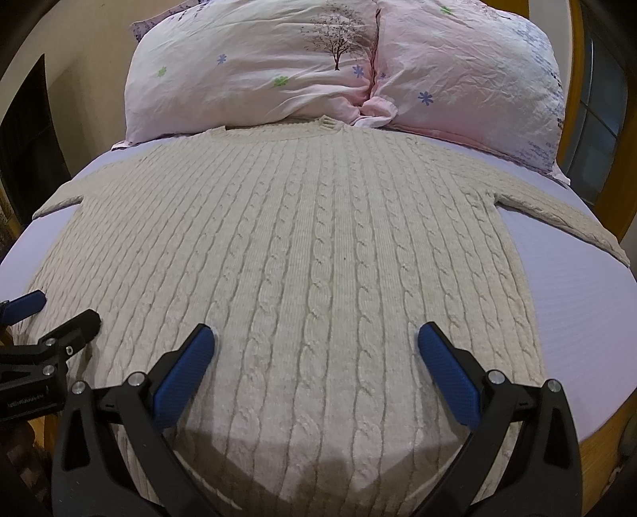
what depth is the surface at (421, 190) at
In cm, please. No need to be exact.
19 centimeters.

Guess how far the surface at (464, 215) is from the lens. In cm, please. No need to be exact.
16 centimeters.

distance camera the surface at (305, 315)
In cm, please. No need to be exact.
11 centimeters.

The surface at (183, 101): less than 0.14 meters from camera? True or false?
False.

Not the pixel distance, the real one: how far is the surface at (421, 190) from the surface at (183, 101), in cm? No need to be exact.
41 centimeters.

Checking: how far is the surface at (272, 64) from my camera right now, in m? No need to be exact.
0.28 meters.

